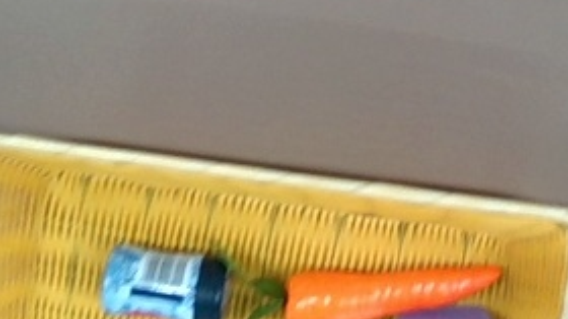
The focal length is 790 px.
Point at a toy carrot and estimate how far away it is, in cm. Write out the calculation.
Location: (319, 303)
Endpoints: (252, 313), (499, 268)
Span in the image = sqrt((499 - 252)**2 + (313 - 268)**2) = 251 px
Physical span ~ 16.5 cm
Depth = focal length * physical span / span in the image = 790 * 16.5 / 251 = 51.9 cm
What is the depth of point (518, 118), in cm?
50.4
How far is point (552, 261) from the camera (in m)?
0.471
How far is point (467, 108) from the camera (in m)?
0.506
